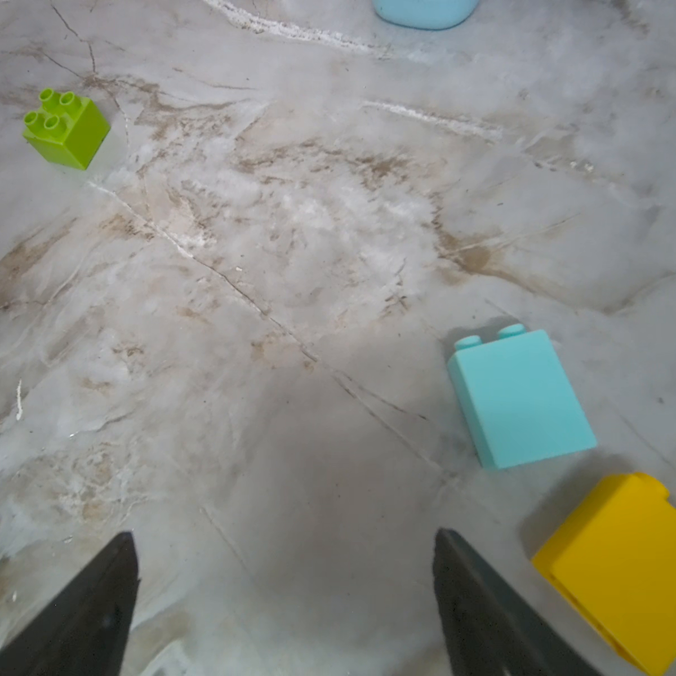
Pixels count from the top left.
[request] If objects were handed over in order from the top of the image to the bottom, which of the yellow brick near column 637, row 568 or the pale blue brick near column 522, row 404 would be handed over last?
[reply] the yellow brick
[request] Is the list [the yellow brick near column 637, row 568, the pale blue brick near column 522, row 404] already sorted by image x from smallest to largest, with x growing rightward?
[reply] no
[request] Judged from the camera's view, is the sentence 'the pale blue brick near column 522, row 404 is not on the gripper's left' false or true?
[reply] true
[request] If the yellow brick near column 637, row 568 were moved across to the opposite side of the gripper, which way would it go in the image, right or left?
[reply] left
